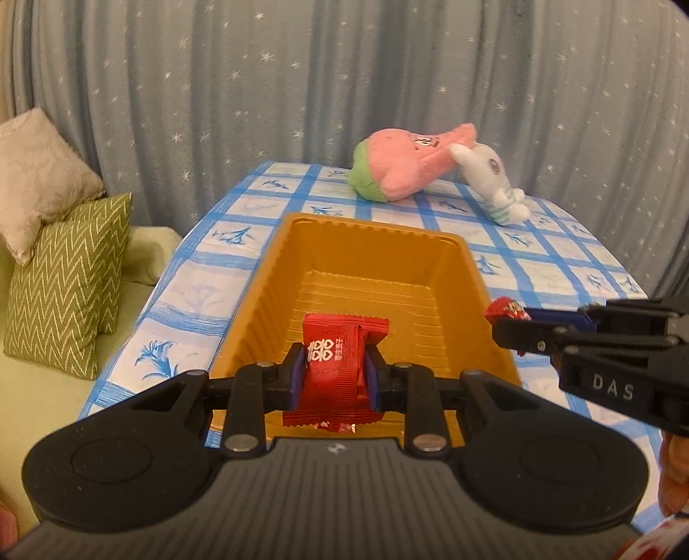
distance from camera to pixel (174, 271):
364 mm
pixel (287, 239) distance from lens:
333 mm
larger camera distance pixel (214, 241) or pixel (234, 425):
pixel (214, 241)
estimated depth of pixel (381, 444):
60 mm
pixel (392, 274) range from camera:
385 mm
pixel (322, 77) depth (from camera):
672 mm
